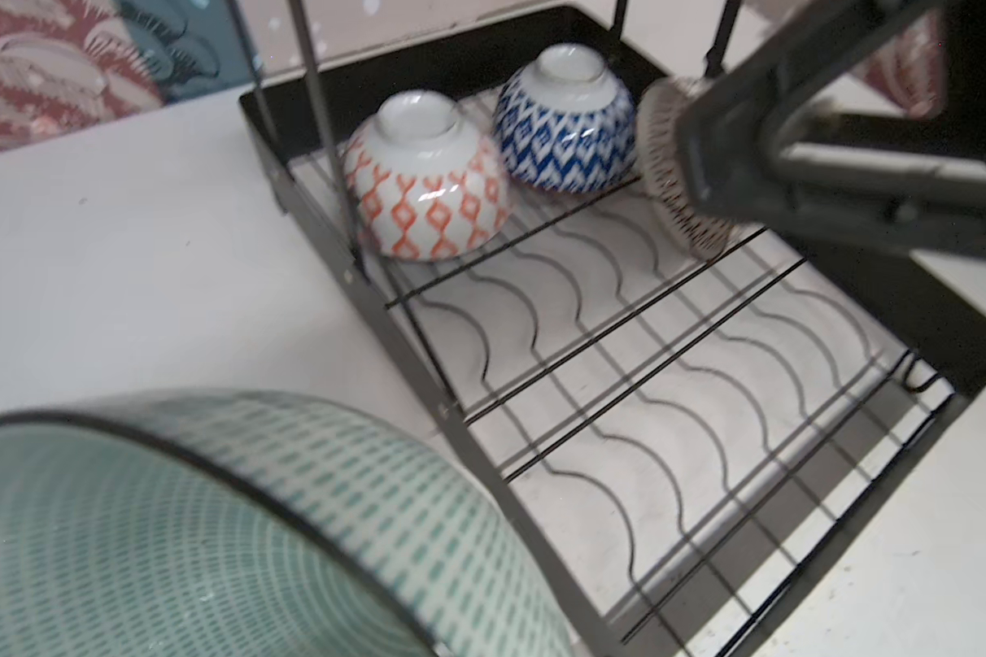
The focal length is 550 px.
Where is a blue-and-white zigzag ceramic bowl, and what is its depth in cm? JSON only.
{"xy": [567, 108], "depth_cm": 37.2}
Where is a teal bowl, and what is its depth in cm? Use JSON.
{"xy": [242, 623], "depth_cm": 11.0}
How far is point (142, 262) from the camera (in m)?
0.355
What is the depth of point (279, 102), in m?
0.359
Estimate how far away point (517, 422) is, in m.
0.320
